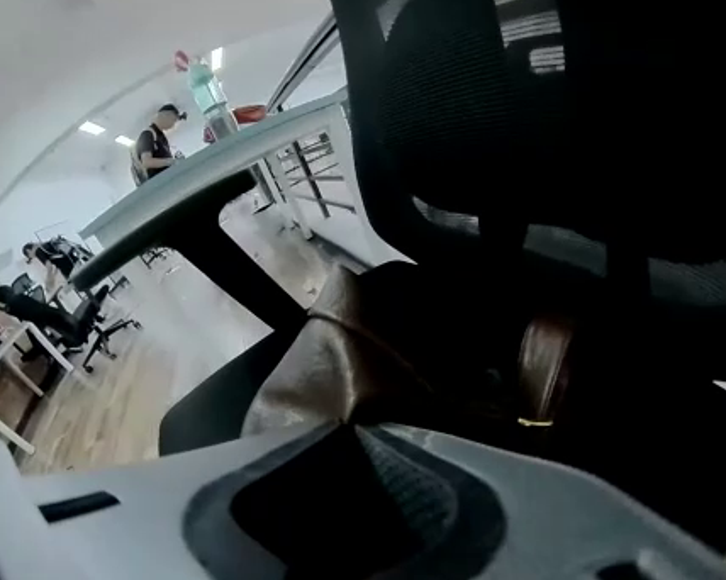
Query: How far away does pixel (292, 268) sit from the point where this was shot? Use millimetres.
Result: 1553 millimetres.
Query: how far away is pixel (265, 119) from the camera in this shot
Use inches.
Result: 21.1 inches.
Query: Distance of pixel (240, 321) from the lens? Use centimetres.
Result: 127.9 centimetres.
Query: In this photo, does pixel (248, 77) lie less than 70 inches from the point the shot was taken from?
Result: Nope.
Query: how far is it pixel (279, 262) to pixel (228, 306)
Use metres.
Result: 0.469 metres.
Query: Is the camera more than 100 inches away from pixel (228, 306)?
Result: Nope.
